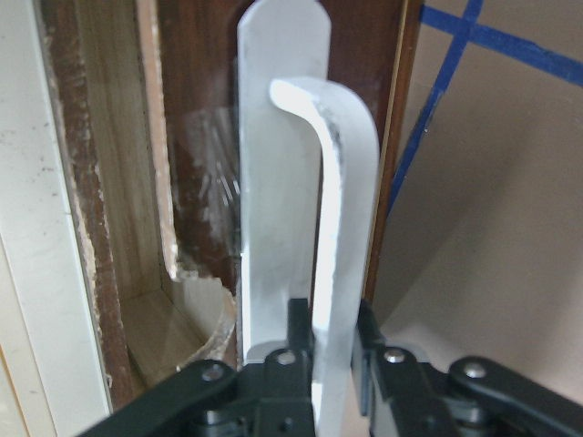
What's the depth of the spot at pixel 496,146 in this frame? 24.1 centimetres
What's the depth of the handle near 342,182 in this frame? 10.6 centimetres
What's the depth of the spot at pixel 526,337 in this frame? 25.4 centimetres
